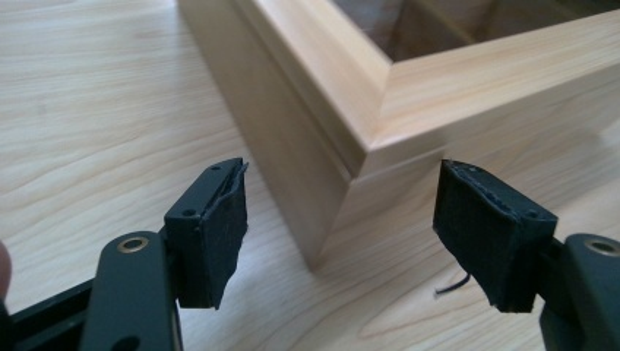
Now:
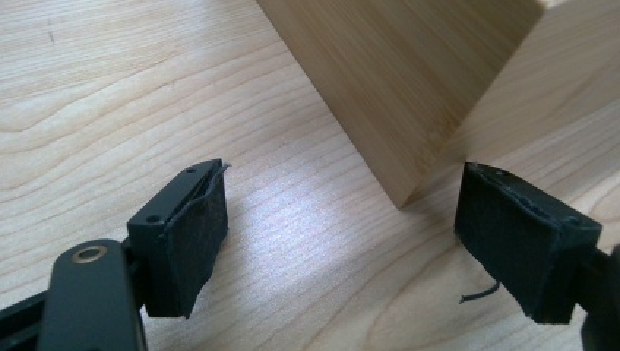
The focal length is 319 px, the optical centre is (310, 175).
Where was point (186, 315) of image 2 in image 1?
on the gripper
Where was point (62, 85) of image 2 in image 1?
[47, 153]
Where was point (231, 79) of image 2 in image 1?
[190, 158]
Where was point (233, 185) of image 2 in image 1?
hidden
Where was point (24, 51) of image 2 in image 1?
[17, 122]
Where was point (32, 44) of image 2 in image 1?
[25, 115]
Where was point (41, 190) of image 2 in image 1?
[19, 245]
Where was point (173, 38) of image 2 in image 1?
[146, 118]
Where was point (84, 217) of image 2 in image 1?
[53, 269]
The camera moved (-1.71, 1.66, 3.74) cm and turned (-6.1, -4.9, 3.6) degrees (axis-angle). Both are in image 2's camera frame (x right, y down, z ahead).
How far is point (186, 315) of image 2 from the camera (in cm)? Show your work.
Same point in image 1: it moves with the camera, so can't triangulate
Estimated depth ~ 6.8 cm
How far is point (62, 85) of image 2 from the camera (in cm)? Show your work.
Same point in image 1: (47, 153)
Lens distortion: small
With the camera's turn undone = (47, 153) rotated by (6.1, 4.9, -3.6) degrees = (86, 136)
Disparity in y = 136 - 85 = 51 px
Pixels from centre = 136 - 175 = -39 px
Depth = (focal length * move down - pixels from centre * move ahead) / disparity = (319 * 1.66 - (-39) * 3.74) / 51 = (529.54 - (-145.86)) / 51 = 675.4 / 51 = 13.2 cm
